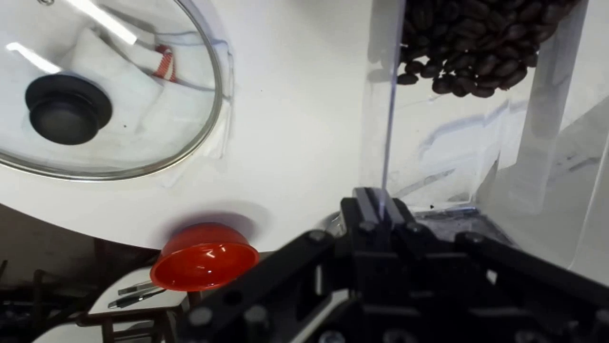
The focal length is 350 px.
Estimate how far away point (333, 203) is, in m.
0.625
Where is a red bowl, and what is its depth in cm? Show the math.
Position in the image: (208, 255)
Edge pixels: (161, 287), (239, 233)
Apparent size = sqrt((239 - 161)^2 + (287 - 233)^2) = 95 px
True size: about 15.8 cm
Depth = focal length * true size / apparent size = 350 * 15.8 / 95 = 58.2 cm
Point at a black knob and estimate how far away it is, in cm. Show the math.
Position in the image: (68, 104)
Edge pixels: (68, 75), (68, 144)
Apparent size = 144 - 75 = 69 px
True size: about 5.4 cm
Depth = focal length * true size / apparent size = 350 * 5.4 / 69 = 27.4 cm
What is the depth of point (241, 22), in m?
0.309
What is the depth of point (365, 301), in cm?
8.6
